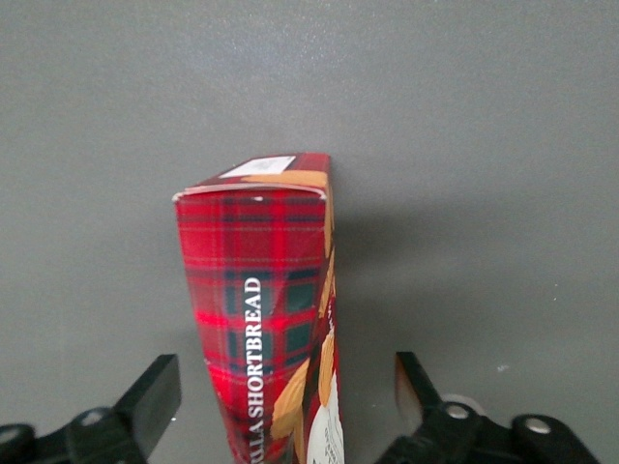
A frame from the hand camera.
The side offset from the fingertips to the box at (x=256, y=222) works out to 0.3cm to the left.
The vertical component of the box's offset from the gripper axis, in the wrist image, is 6.6cm up.
